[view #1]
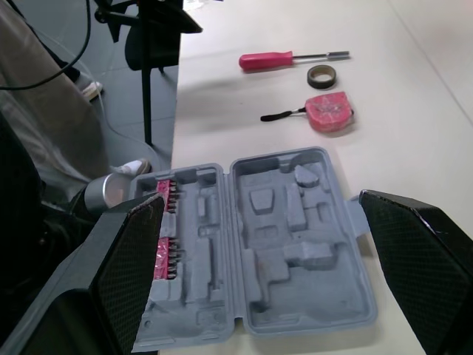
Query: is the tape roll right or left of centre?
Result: right
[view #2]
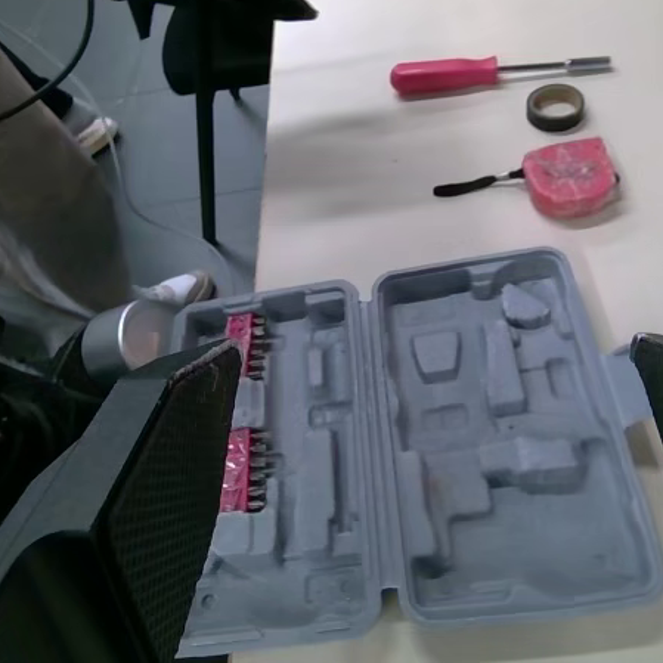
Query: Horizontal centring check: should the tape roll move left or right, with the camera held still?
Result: left
